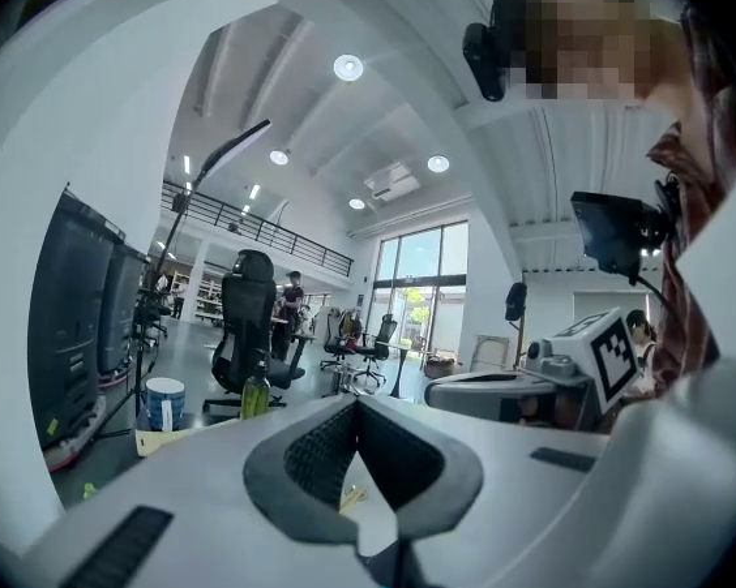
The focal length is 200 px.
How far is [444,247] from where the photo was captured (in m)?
5.532

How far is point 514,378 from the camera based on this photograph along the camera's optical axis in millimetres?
160

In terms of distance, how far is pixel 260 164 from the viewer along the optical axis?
5010 millimetres

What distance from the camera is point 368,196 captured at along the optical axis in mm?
6682

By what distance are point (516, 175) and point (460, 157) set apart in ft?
2.725

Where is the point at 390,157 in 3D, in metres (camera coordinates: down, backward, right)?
(-3.893, -4.931, 0.696)

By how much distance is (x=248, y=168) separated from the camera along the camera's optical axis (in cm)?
492.2

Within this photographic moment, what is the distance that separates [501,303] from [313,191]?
6620 millimetres

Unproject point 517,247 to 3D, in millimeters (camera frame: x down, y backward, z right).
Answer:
(-748, -2708, 2387)

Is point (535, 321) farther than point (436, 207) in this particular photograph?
No

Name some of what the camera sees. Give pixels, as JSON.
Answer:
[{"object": "blade", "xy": [351, 494]}]

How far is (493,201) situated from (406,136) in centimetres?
387.6

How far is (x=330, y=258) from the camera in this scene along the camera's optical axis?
23.234 feet

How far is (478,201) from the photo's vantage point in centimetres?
186.4

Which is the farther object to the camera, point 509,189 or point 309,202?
point 309,202

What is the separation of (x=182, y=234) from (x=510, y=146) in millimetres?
6926

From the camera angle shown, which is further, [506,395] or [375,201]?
[375,201]

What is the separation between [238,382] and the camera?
0.928 metres
